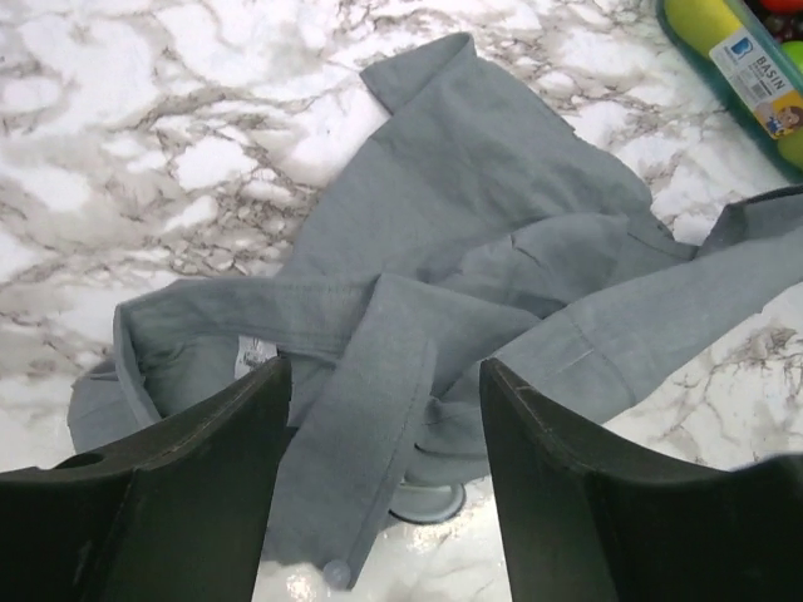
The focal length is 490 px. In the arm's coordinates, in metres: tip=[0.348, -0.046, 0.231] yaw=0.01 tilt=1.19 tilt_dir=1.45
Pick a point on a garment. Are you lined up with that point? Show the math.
Garment: pixel (478, 235)
Going straight down, the gripper lands at: (315, 413)
Error right in the image ≈ 0.130 m
Error up in the image ≈ 0.149 m
Image right, in the arm's axes = (cos(yaw), sin(yaw)) = (cos(0.01), sin(0.01)) = (1.000, 0.010)
Image up, in the arm's axes = (-sin(yaw), cos(yaw)) = (-0.010, 1.000)
Move = error right × image right + error up × image up = 0.130 × (1.000, 0.010) + 0.149 × (-0.010, 1.000) = (0.129, 0.150) m
New position = tip + move = (0.348, -0.046) + (0.129, 0.150) = (0.477, 0.104) m
Length of the move = √(0.129² + 0.150²) = 0.198 m
Lined up (within 0.02 m)? 0.198 ≥ 0.02, so no
